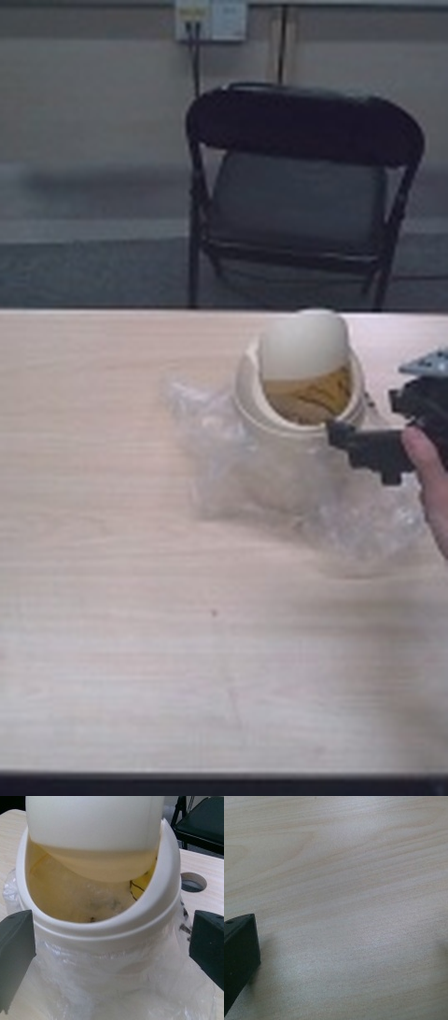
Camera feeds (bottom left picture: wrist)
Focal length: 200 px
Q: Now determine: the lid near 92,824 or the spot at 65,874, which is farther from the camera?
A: the spot at 65,874
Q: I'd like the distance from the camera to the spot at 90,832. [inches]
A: 4.7 in
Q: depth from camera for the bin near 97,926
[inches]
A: 4.9 in
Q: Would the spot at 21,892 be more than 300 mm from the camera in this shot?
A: no
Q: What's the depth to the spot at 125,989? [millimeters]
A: 172 mm
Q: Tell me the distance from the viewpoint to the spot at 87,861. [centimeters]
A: 14.8 cm
